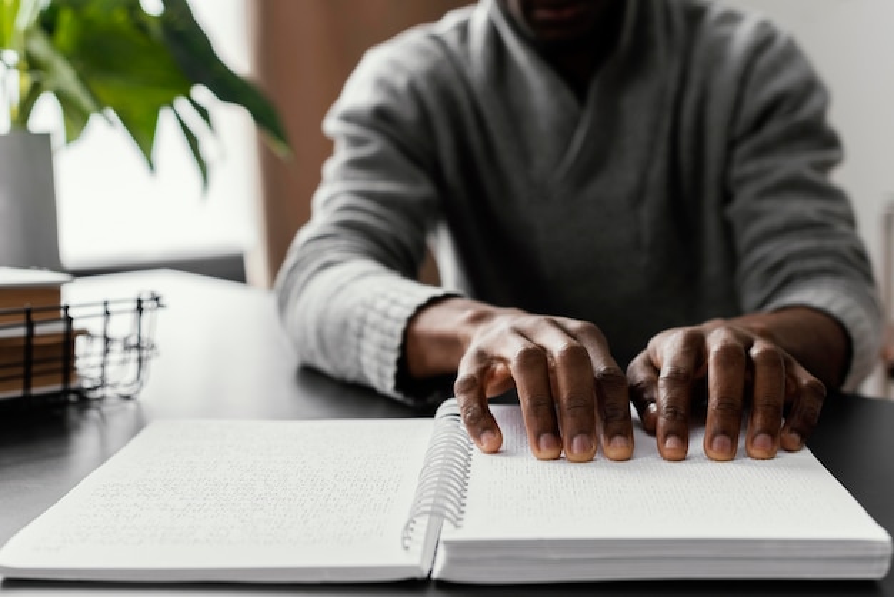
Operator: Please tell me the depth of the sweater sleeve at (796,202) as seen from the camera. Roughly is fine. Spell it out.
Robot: Fifty-seven inches.
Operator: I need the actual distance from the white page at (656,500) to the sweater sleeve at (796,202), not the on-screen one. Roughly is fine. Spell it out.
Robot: Twenty-seven inches.
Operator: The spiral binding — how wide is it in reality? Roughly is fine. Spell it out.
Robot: One inch.
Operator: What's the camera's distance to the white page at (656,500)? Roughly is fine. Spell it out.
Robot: Thirty-three inches.
